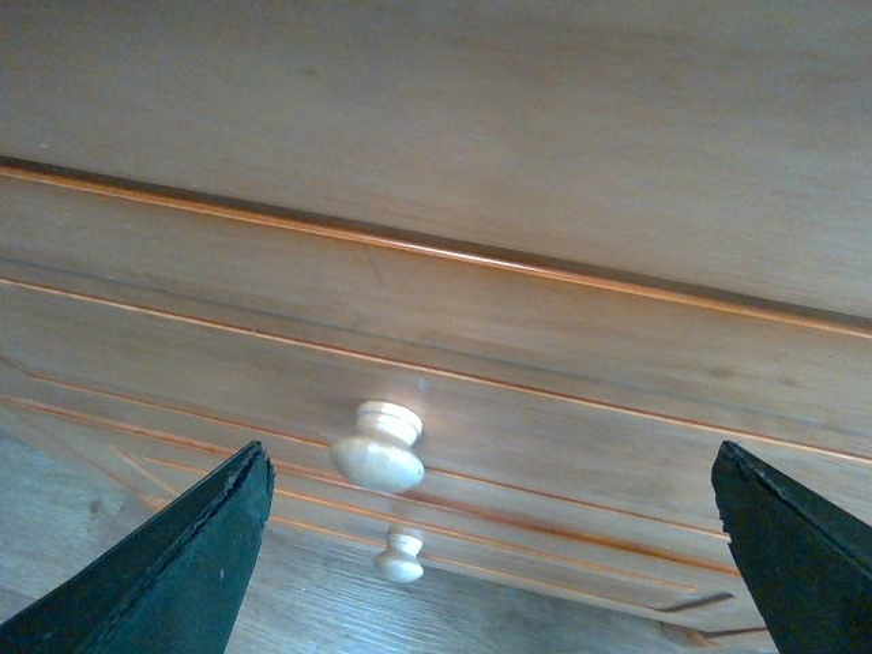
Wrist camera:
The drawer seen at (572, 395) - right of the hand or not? Yes
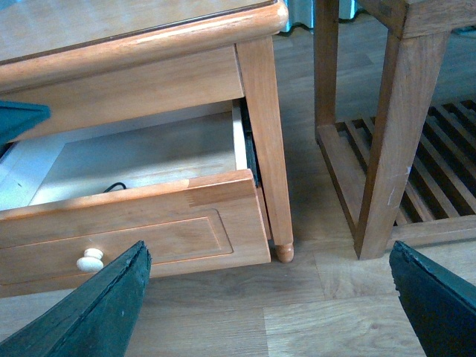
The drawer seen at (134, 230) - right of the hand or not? No
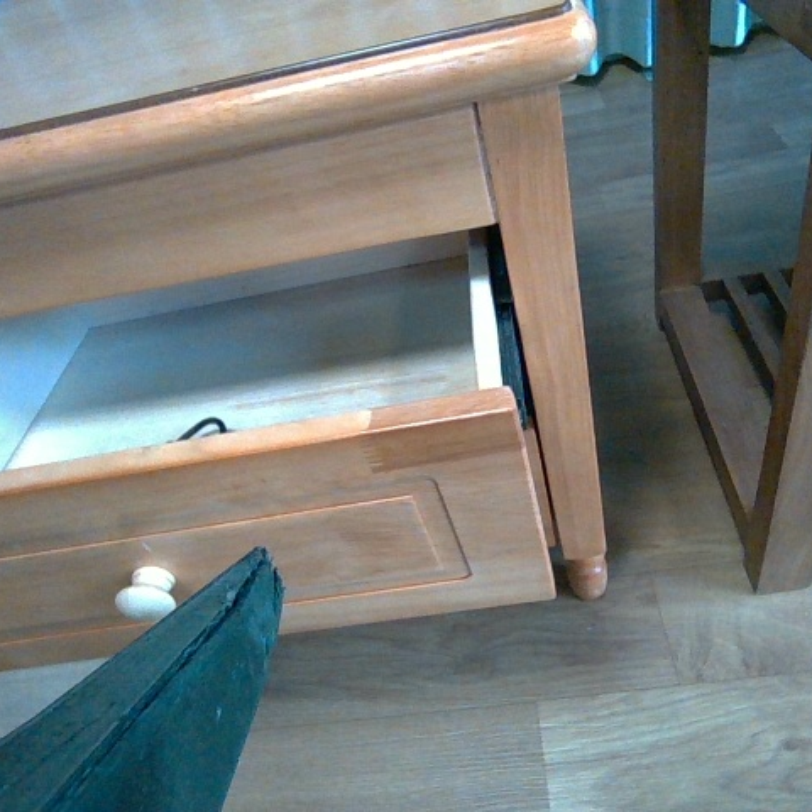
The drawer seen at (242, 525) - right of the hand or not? No
